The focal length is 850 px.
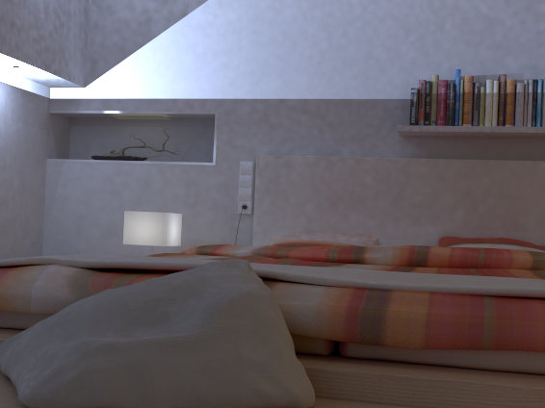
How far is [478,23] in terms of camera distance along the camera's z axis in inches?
176

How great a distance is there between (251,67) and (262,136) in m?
0.38

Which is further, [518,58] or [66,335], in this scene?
[518,58]

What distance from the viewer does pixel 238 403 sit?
1.35 metres

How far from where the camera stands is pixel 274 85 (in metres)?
4.68

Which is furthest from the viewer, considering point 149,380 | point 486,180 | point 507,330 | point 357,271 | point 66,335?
point 486,180

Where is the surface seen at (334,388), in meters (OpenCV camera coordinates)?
(0.11, 0.33, 1.53)

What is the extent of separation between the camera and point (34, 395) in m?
1.24

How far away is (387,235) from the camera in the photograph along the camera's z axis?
442 centimetres

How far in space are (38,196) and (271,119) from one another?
141 centimetres

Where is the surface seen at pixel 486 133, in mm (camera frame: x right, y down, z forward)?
(1038, -344, 4272)

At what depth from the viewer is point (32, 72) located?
4.45m

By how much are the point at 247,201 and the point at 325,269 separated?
262cm

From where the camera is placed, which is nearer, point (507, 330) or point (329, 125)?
point (507, 330)

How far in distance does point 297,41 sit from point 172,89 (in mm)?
740

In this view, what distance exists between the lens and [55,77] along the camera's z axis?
4.58 meters

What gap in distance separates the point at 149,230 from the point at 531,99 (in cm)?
195

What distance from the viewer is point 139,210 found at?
4808 mm

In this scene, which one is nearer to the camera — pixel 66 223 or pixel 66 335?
pixel 66 335

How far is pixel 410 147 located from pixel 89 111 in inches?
72.1

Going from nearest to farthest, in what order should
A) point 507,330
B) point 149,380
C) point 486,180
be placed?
point 149,380, point 507,330, point 486,180

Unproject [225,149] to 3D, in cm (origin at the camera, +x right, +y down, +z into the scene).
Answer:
(-26, -30, 472)

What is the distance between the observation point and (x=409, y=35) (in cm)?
455
